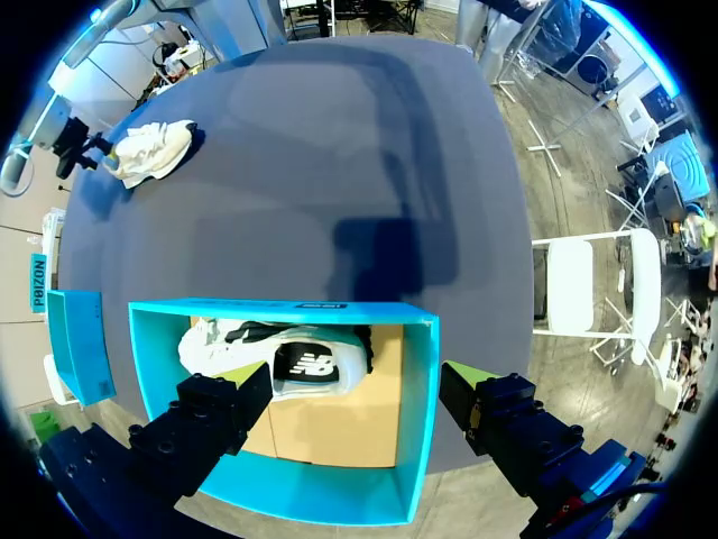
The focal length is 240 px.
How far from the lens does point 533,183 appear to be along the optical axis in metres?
1.129

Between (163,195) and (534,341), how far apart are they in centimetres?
171.7

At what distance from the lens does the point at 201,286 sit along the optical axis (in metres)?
0.342

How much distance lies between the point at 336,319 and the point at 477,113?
46.6 cm

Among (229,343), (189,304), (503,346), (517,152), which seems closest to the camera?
(189,304)

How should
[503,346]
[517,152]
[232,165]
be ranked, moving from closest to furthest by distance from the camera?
[503,346] → [232,165] → [517,152]

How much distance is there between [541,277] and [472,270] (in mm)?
1208

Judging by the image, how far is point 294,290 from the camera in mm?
337

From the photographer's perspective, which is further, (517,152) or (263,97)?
(517,152)

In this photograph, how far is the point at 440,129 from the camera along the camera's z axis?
0.346m

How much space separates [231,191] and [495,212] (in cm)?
44.7

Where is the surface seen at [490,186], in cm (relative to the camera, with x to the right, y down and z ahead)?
(22.8, -15.0, 33.9)

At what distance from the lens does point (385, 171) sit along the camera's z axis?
34.3 cm

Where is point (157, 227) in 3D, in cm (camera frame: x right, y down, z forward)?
(-41.0, -9.8, 35.2)

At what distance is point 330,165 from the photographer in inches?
13.62

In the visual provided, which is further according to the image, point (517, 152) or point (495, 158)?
point (517, 152)

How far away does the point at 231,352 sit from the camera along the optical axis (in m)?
0.246

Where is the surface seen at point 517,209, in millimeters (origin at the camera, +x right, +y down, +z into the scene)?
(282, -115, 336)

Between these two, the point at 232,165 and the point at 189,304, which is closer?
the point at 189,304

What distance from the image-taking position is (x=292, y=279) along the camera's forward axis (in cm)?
33.8

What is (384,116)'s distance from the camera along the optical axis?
0.349 m

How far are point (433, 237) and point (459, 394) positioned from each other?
0.914 feet

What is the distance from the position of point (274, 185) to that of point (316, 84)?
9.56 inches
